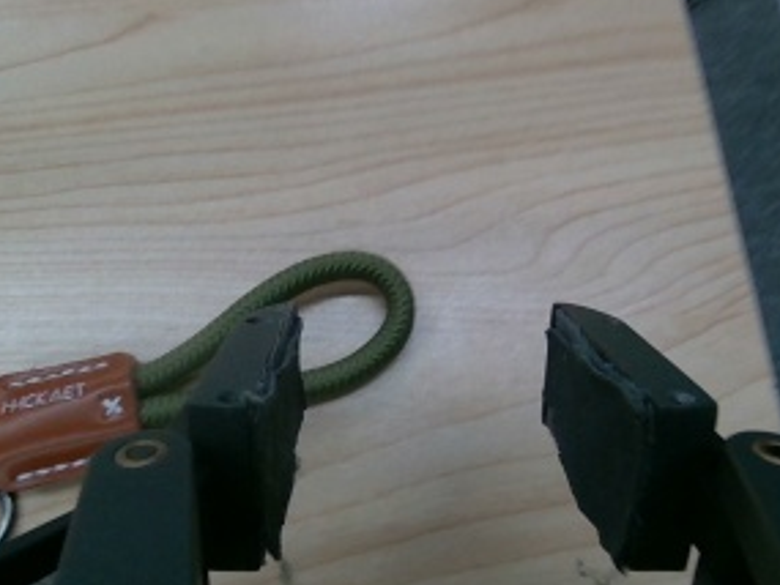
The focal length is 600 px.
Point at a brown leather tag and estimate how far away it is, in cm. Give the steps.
Position in the image: (53, 411)
Opposite edges: (39, 371), (60, 476)
Apparent size = sqrt((60 - 39)^2 + (476 - 371)^2) = 107 px
Actual size: about 2.3 cm
Distance = focal length * actual size / apparent size = 600 * 2.3 / 107 = 12.9 cm
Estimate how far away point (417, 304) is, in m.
0.145
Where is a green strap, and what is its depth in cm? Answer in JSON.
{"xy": [165, 373], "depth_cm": 13.1}
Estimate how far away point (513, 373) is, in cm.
14.2
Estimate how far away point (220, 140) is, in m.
0.155
